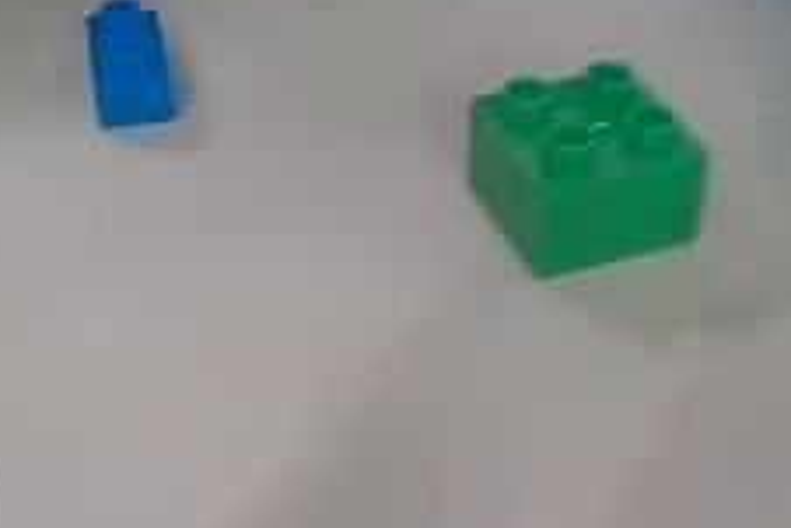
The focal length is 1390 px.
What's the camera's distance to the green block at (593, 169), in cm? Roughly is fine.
Somewhere near 23 cm.
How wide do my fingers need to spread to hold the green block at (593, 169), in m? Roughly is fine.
Just about 0.04 m.
